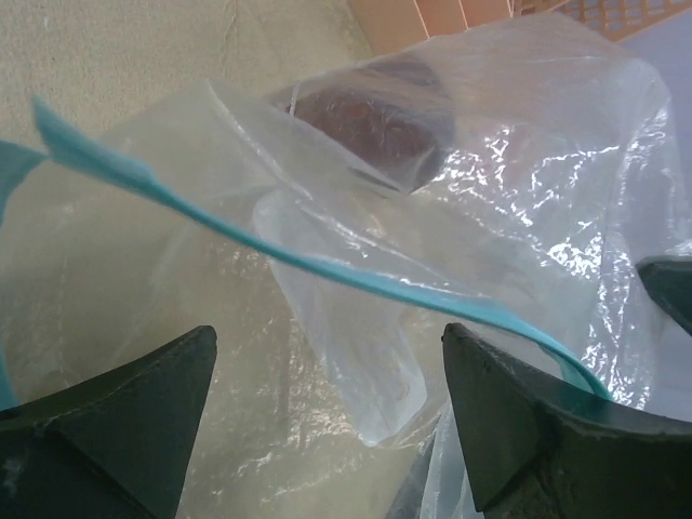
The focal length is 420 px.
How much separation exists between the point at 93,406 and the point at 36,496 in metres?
0.018

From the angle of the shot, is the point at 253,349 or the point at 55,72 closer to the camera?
the point at 55,72

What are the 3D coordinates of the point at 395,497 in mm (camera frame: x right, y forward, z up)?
(32, 308, -173)

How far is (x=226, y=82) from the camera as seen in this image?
0.595ft

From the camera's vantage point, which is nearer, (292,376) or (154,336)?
(154,336)

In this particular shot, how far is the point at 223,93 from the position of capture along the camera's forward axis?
0.589 ft

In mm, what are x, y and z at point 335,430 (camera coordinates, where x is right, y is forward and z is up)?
(-9, 242, -97)

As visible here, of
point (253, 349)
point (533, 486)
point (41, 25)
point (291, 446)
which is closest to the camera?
point (533, 486)

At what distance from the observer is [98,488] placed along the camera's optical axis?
78mm

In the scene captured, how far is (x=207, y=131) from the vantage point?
169 millimetres

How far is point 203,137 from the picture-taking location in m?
0.168

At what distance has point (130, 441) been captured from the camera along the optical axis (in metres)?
0.089

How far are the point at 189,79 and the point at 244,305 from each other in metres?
0.094

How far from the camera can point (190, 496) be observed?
0.156 metres

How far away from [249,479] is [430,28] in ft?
1.054

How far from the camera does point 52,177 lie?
0.120 meters

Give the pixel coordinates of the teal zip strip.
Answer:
(325, 271)

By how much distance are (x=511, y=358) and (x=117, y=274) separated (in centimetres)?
12.3
